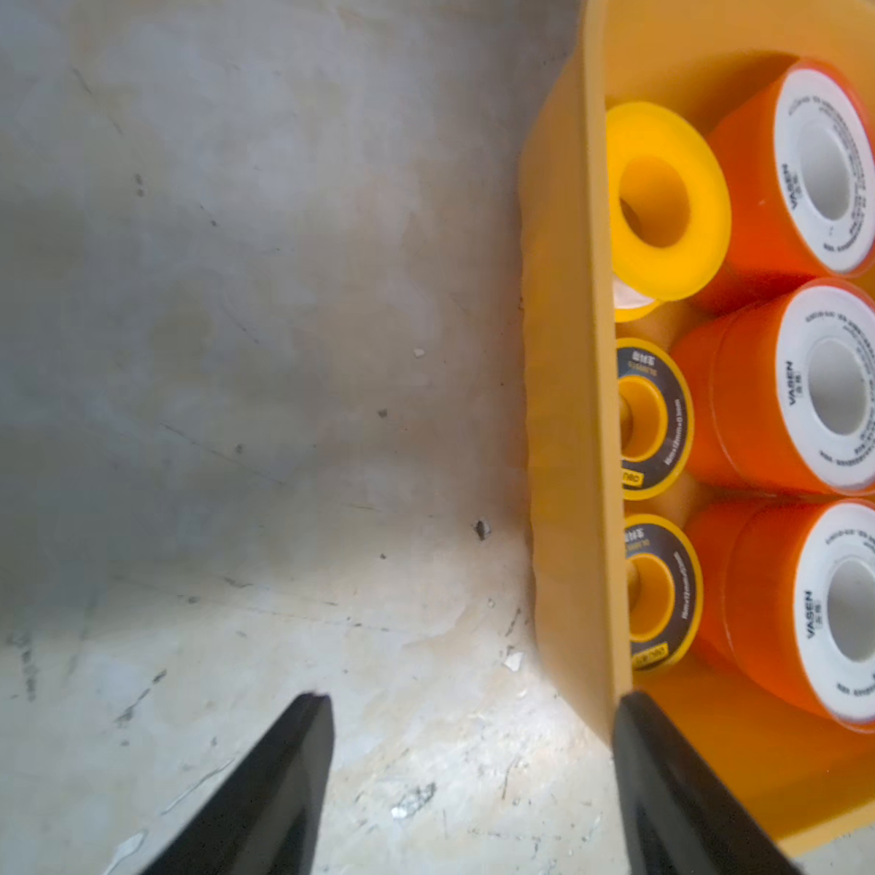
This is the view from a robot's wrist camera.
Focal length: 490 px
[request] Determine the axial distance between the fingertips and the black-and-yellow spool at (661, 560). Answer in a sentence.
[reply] Counting only the direction the gripper points, the black-and-yellow spool at (661, 560) is ahead of the jaw tips by 7.6cm.
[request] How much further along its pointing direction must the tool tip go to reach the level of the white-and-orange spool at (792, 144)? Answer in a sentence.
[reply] Along the gripper's pointing direction, the white-and-orange spool at (792, 144) lies ahead of the fingertips by 12.9cm.
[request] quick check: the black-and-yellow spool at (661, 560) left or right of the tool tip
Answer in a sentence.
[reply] Compared with the jaws, the black-and-yellow spool at (661, 560) is off to the right.
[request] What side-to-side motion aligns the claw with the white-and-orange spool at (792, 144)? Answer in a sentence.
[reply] Compared with the fingertips, the white-and-orange spool at (792, 144) sits off to the side by 10.6cm to the right.
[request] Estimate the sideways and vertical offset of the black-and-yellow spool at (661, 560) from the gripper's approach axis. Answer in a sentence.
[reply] The sideways and vertical offset from the gripper's axis to the black-and-yellow spool at (661, 560) is 6.4cm to the right and 2.8cm down.
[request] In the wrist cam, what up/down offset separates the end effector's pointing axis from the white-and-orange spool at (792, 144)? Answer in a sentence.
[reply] Relative to where the jaws point in the wrist view, the white-and-orange spool at (792, 144) is 9.7cm up.
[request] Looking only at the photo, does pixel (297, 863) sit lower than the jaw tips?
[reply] Yes.
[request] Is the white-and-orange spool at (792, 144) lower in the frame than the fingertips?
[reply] No.
